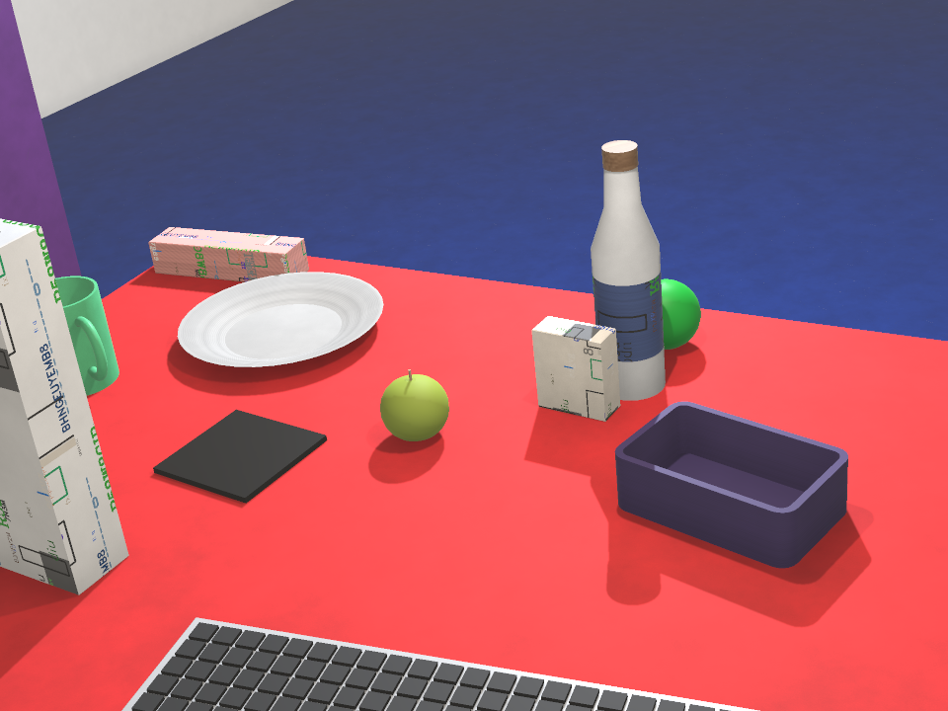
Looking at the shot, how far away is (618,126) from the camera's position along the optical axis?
3.763 meters

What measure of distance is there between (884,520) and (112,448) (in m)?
0.679

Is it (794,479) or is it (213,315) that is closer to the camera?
(794,479)

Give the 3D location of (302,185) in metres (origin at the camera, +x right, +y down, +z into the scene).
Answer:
(-0.438, -0.435, 3.619)

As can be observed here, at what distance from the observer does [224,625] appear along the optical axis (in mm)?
1027

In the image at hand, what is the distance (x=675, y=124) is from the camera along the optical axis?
3732 mm

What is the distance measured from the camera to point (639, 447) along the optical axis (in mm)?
1134

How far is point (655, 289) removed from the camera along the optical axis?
123.5 cm

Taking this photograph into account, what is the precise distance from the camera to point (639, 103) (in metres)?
3.914

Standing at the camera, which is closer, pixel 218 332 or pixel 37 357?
pixel 37 357

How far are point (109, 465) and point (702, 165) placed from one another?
2432 mm

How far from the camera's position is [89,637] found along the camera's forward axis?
3.457 ft

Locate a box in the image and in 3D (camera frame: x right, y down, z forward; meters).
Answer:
[577, 367], at (0.090, 0.011, 1.237)

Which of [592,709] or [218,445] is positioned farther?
[218,445]

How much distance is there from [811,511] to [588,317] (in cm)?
43.6

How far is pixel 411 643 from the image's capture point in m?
1.011

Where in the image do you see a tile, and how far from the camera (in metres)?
[240, 455], 1.249 metres

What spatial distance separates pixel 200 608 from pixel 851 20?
3809 mm

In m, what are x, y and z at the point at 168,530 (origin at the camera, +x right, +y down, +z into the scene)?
(-0.252, 0.144, 1.167)
